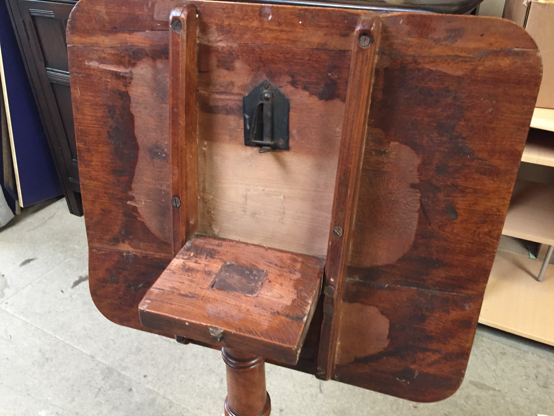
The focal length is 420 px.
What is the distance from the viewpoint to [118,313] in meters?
0.93

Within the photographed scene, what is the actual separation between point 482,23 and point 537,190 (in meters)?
1.30

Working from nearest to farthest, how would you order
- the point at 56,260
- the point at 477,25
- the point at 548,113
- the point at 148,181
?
1. the point at 477,25
2. the point at 148,181
3. the point at 548,113
4. the point at 56,260

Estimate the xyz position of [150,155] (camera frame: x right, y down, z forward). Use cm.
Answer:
(-23, -10, 78)

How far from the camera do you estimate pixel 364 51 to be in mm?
591

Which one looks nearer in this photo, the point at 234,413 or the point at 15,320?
the point at 234,413

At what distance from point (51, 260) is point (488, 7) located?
79.1 inches

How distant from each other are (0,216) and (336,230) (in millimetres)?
1981

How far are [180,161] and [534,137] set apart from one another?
3.65 ft

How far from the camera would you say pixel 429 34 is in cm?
58

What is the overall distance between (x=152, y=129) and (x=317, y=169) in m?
0.31

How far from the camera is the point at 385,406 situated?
1.30m

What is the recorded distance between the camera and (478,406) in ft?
4.29

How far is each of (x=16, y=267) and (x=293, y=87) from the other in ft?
5.61

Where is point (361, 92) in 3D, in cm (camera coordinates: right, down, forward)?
(12, -16, 60)

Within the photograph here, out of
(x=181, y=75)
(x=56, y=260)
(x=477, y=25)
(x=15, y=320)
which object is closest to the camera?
(x=477, y=25)

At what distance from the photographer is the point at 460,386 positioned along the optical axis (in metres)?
1.41

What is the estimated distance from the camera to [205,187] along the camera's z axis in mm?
773

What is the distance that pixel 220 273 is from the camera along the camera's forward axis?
27.9 inches

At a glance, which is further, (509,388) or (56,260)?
(56,260)

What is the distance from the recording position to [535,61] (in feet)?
1.86

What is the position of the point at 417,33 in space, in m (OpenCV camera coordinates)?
(0.20, -0.24, 0.59)
